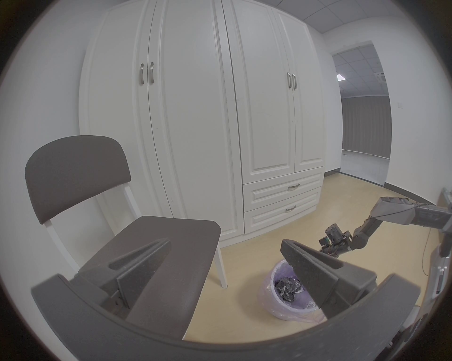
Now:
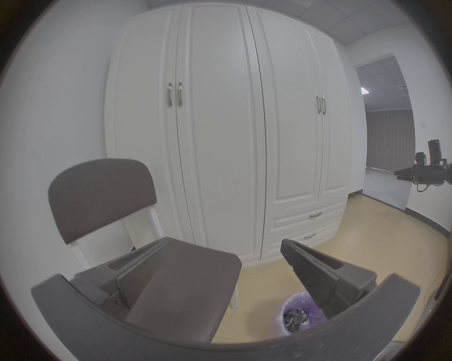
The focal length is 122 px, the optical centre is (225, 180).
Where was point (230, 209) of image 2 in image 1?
[207, 182]
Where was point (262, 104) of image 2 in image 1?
[232, 79]
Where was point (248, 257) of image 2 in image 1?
[231, 232]
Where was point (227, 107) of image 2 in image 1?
[197, 82]
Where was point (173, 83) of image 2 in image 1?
[145, 64]
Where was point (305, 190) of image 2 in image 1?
[280, 161]
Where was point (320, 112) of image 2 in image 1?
[290, 87]
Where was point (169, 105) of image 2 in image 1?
[141, 84]
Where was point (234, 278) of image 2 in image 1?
[213, 242]
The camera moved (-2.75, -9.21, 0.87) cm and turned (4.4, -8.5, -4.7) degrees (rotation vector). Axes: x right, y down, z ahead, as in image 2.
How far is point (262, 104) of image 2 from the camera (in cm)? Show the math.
Match in image 1: (232, 79)
Lens distortion: too large to triangulate
Depth by eye ≈ 50.5 cm
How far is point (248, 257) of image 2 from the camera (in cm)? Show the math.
Match in image 1: (231, 232)
Lens distortion: too large to triangulate
Depth by eye ≈ 71.1 cm
